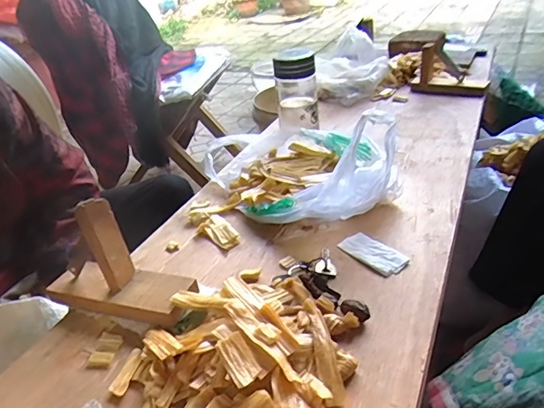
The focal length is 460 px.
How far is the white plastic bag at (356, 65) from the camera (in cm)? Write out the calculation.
Edges: (351, 25), (350, 105)
Actual size ≈ 18.3 cm
Size in the image = √((351 − 350)² + (105 − 25)²) = 80 px
Depth = focal length × actual size ÷ size in the image = 460 × 18.3 ÷ 80 = 105.2 cm
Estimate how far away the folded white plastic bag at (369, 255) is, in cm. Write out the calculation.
Edges: (347, 237), (401, 270)
Actual size ≈ 7.7 cm
Size in the image = √((401 − 347)² + (270 − 237)²) = 63 px
Depth = focal length × actual size ÷ size in the image = 460 × 7.7 ÷ 63 = 56.2 cm
